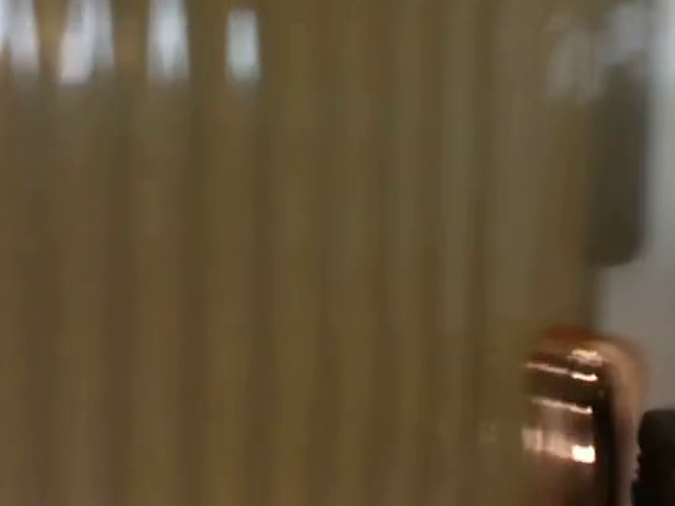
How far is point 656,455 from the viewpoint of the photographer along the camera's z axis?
0.359ft

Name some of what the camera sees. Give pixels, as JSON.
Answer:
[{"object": "copper-coloured knob", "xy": [576, 437]}, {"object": "ribbed lid", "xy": [261, 239]}]

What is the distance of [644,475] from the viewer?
116 mm

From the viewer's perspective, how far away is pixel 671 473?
0.335ft

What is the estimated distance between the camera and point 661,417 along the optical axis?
11.4 centimetres
